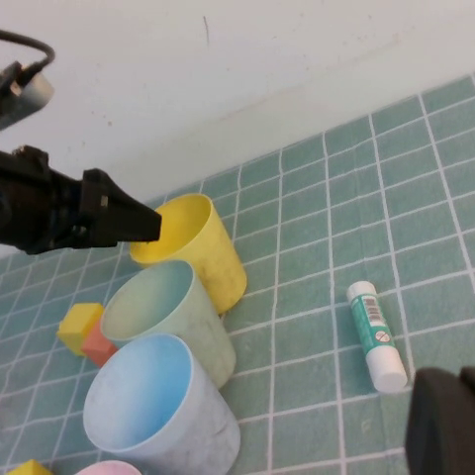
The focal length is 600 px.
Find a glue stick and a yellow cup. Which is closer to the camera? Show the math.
Glue stick: pixel (386, 366), depth ≈ 36.7 cm
Yellow cup: pixel (199, 249), depth ≈ 45.7 cm
Comparison: 36.7 < 45.7
Closer: glue stick
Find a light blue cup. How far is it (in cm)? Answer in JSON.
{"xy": [154, 411], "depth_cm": 39.7}
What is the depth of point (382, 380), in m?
0.368
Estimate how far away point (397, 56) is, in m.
0.565
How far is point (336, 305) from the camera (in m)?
0.449
